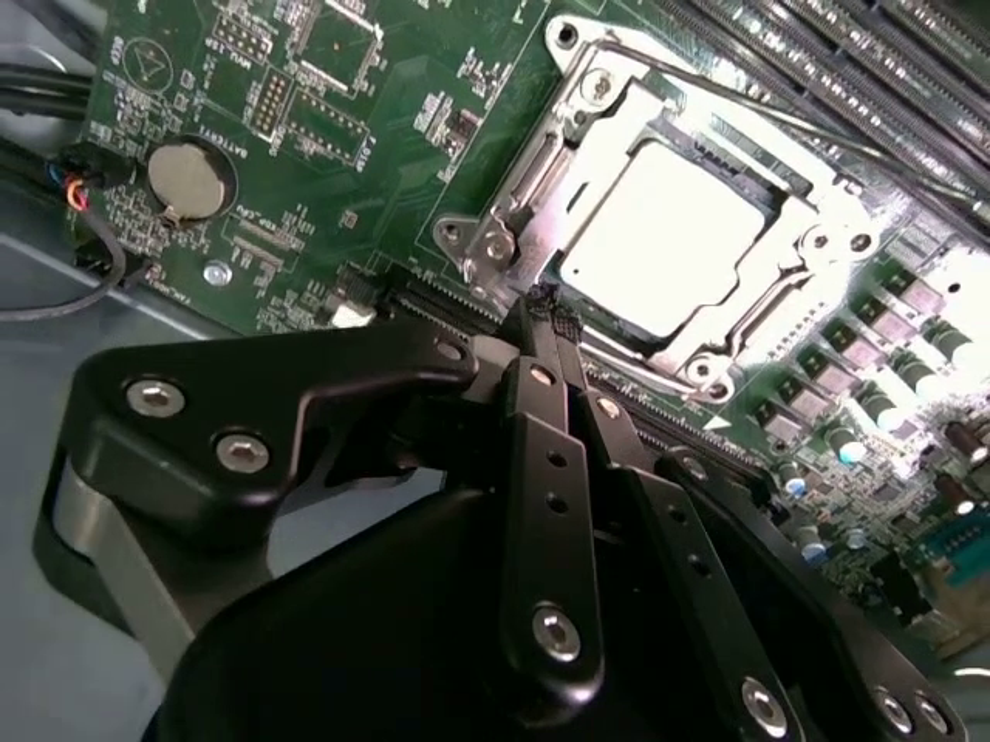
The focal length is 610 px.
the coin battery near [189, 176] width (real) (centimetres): 2.2
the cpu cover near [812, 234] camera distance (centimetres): 15.5
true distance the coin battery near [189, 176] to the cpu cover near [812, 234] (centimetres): 16.1
